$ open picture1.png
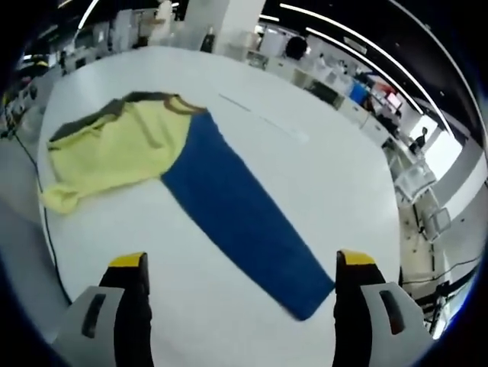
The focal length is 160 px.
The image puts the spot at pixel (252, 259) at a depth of 195mm.
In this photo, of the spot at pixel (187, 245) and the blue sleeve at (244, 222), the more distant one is the blue sleeve at (244, 222).
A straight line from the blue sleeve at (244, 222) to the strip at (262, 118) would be 313mm long.
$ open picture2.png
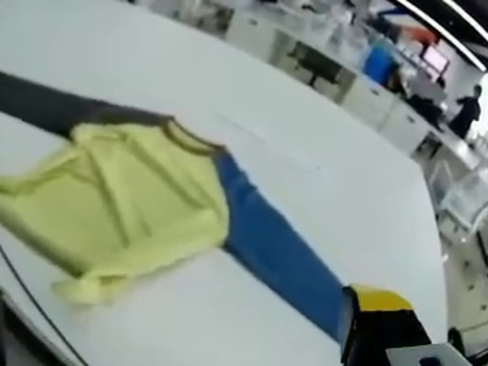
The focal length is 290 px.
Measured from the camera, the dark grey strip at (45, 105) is 449mm away.
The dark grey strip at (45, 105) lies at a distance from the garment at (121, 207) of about 291mm.
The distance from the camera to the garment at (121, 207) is 365mm.
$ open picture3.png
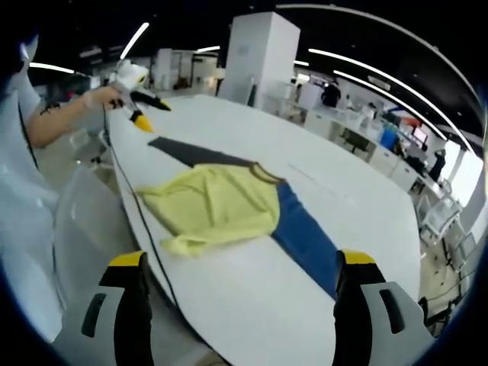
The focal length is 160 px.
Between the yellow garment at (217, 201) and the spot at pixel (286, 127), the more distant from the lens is the spot at pixel (286, 127).
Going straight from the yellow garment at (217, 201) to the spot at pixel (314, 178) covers 386mm.
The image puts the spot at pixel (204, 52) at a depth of 4658mm.
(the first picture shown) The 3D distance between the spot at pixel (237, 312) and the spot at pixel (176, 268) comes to 93mm.
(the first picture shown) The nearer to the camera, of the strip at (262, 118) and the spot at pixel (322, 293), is the spot at pixel (322, 293).
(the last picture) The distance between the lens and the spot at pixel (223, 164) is 557mm.
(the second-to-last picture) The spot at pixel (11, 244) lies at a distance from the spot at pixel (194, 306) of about 237mm.
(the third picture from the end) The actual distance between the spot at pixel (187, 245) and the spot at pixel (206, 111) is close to 313mm.
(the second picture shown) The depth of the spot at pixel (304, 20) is 2163mm.
